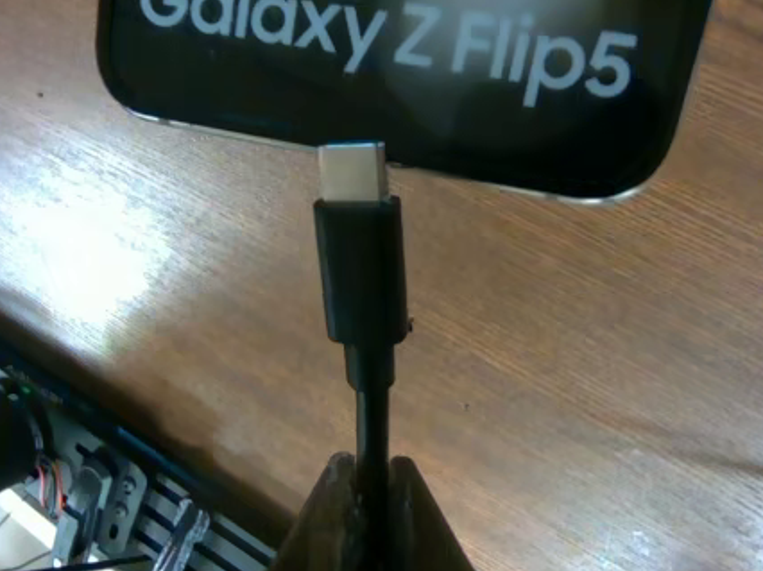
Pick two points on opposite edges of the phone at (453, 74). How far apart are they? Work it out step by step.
Real span ≈ 6.8 cm
Edges: (102, 74), (692, 74)
Apparent span = 692 - 102 = 590 px
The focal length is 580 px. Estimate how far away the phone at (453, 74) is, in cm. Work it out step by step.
Depth = focal length · real span / apparent span = 580 · 6.8 / 590 = 6.7 cm
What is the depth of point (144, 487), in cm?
33.2
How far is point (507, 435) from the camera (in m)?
0.289
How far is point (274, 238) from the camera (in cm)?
31.5
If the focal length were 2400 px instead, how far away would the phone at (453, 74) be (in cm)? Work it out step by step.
Depth = focal length · real span / apparent span = 2400 · 6.8 / 590 = 27.7 cm
